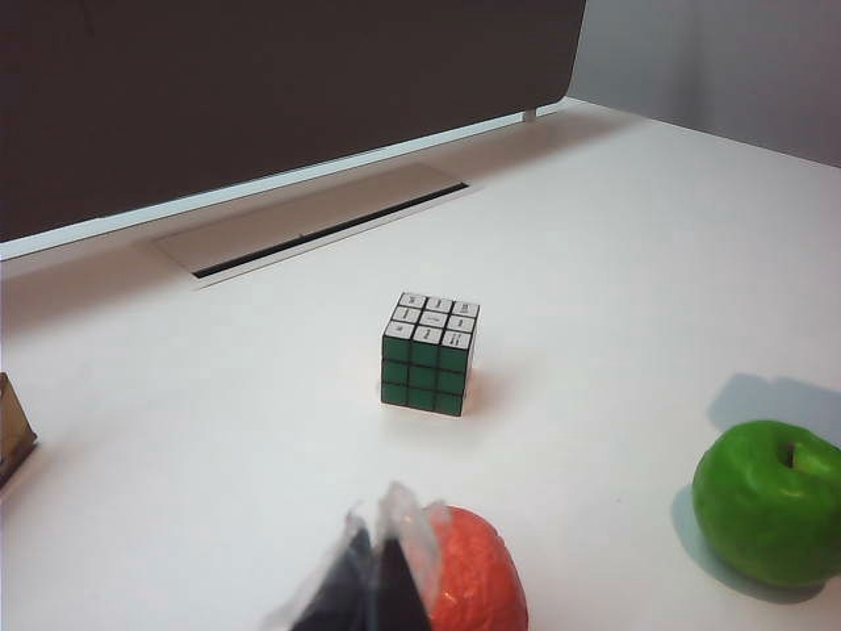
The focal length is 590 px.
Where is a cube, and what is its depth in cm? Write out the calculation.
Location: (430, 329)
Opposite edges: (417, 408), (435, 297)
Span in the image = √((435 − 417)² + (408 − 297)²) = 112 px
Physical span ≈ 7.8 cm
Depth = focal length × physical span ÷ span in the image = 590 × 7.8 ÷ 112 = 41.1 cm
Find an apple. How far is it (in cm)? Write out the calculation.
Location: (766, 485)
Opposite edges: (766, 420), (766, 583)
Span in the image = 583 − 420 = 163 px
Physical span ≈ 8.0 cm
Depth = focal length × physical span ÷ span in the image = 590 × 8.0 ÷ 163 = 29.0 cm
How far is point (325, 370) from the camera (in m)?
0.440
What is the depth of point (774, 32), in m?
1.037
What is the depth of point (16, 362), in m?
0.424
